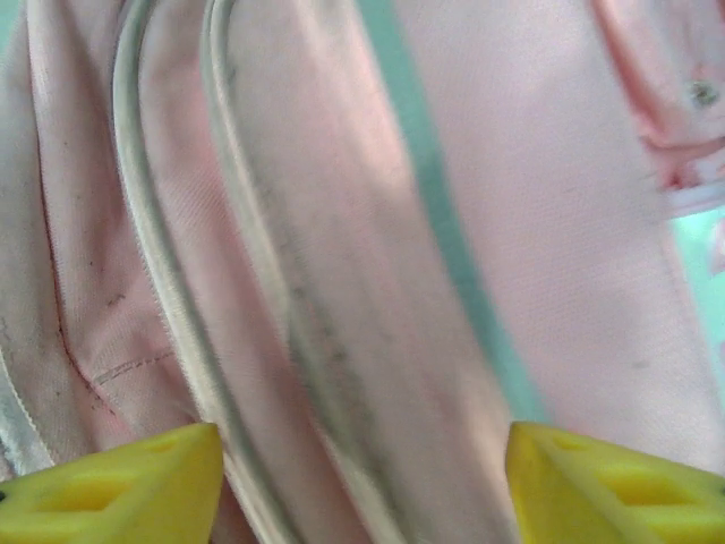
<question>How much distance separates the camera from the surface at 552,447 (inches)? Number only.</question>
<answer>3.1</answer>
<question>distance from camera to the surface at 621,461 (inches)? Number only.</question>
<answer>2.8</answer>
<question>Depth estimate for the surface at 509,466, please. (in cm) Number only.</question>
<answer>9.4</answer>
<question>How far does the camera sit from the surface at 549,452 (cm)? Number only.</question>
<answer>7.6</answer>
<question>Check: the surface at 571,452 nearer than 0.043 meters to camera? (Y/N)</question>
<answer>N.</answer>
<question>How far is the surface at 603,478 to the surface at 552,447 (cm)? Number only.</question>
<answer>1.0</answer>
